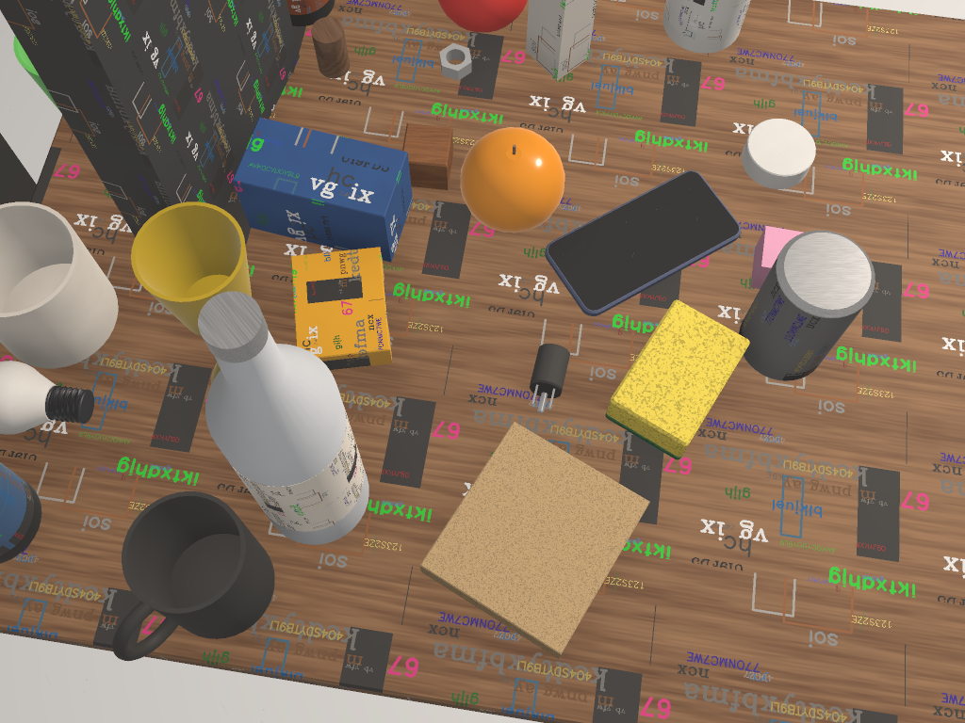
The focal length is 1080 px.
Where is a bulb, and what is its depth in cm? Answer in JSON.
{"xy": [38, 399], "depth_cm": 76.9}
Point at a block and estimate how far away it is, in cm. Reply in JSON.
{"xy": [429, 155], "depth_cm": 85.5}
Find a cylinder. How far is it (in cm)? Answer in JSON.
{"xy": [778, 153], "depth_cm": 87.6}
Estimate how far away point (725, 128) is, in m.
0.910
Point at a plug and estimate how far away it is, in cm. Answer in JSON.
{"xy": [548, 374], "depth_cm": 78.9}
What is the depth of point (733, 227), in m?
0.864
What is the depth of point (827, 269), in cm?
72.2
